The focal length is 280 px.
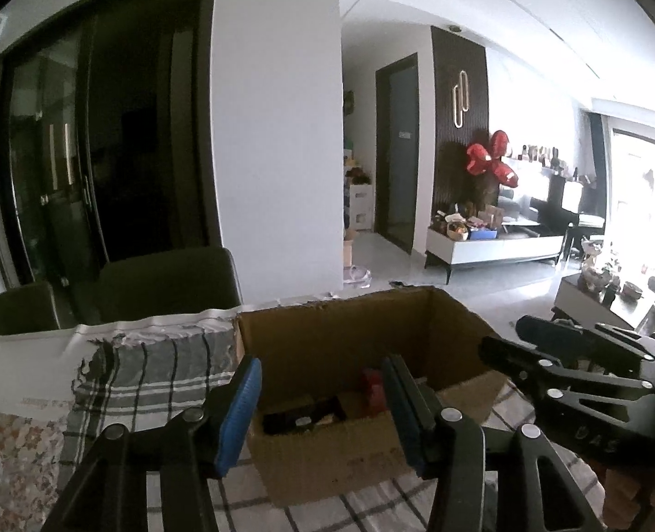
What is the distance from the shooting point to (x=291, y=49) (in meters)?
0.98

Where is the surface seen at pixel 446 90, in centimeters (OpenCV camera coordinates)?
(101.8, -152.6, 193.5)

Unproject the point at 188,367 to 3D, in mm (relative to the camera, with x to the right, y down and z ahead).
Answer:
(-220, 158, 388)

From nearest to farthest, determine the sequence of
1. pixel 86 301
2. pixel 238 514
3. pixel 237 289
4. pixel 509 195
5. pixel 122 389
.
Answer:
pixel 238 514, pixel 122 389, pixel 237 289, pixel 86 301, pixel 509 195

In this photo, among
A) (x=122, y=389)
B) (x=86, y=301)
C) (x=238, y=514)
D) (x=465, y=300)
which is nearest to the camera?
(x=238, y=514)

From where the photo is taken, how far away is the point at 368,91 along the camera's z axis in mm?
3105

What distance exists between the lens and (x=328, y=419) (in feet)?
0.95

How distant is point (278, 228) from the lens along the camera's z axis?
4.272ft

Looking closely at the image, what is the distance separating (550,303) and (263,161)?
2.49 meters

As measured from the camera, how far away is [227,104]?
101.4 cm

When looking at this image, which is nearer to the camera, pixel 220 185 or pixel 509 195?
pixel 220 185

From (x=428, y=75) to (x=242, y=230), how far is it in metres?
2.11

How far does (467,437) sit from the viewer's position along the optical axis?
6.0 cm

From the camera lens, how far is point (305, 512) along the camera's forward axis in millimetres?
197

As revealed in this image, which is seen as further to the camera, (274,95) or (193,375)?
(274,95)

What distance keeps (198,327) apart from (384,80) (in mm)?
3387

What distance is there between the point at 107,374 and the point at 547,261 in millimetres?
3881

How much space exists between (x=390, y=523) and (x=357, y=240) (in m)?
3.10

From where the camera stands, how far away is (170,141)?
1147mm

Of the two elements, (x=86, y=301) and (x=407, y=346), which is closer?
(x=407, y=346)

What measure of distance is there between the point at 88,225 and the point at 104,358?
1.16 metres

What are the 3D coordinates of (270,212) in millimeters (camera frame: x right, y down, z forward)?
(-257, -245, 1263)

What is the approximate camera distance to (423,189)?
7.997ft
